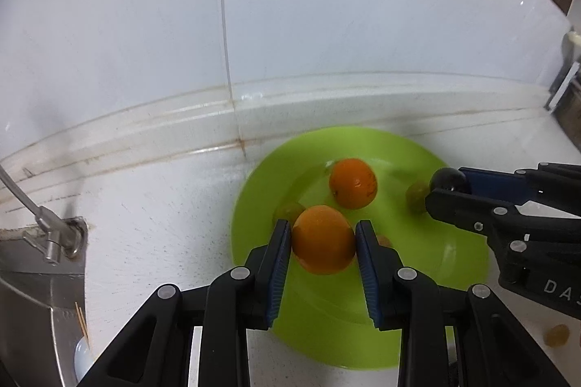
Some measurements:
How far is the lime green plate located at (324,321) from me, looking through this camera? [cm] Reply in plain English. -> Seen from the camera, the lime green plate located at (324,321) lies at a depth of 14.4 centimetres.
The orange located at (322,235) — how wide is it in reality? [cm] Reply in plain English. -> A grasp on the orange located at (322,235) requires a jaw opening of about 2.9 centimetres.
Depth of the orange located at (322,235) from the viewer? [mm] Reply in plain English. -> Relative to the camera, the orange located at (322,235) sits at a depth of 108 millimetres.
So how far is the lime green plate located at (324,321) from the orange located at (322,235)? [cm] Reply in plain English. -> The distance separating the lime green plate located at (324,321) and the orange located at (322,235) is roughly 8.3 centimetres.
